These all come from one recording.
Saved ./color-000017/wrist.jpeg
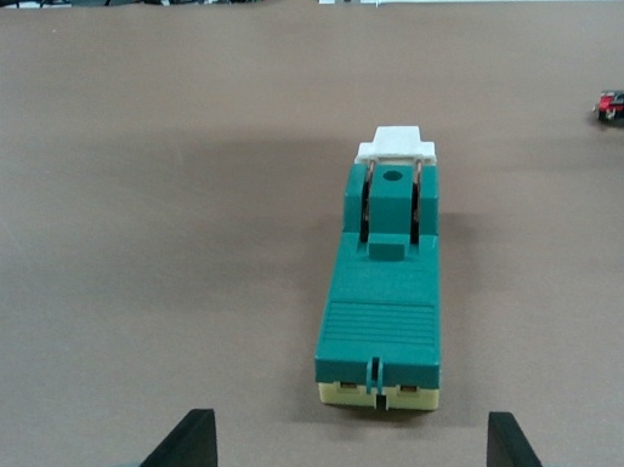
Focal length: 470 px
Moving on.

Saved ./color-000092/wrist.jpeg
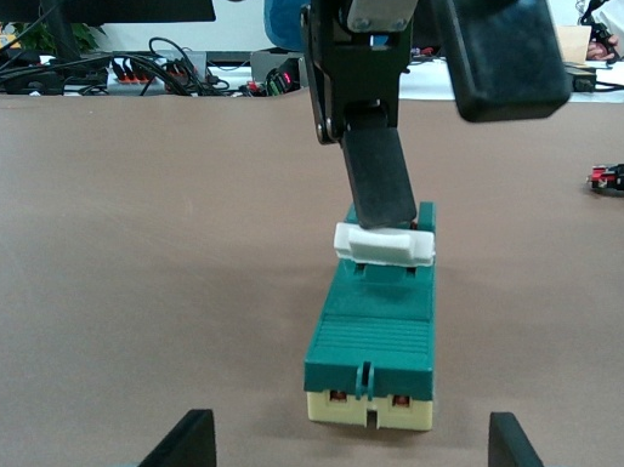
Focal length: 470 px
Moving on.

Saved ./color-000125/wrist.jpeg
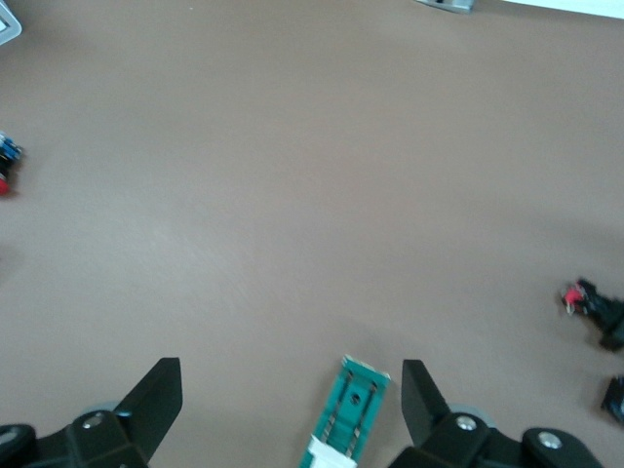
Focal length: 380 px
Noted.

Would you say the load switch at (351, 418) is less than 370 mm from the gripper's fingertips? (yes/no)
Yes.
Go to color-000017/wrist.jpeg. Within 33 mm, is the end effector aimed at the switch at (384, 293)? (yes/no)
No.
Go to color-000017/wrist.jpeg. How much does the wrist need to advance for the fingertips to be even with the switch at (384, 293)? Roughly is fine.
About 20 mm.
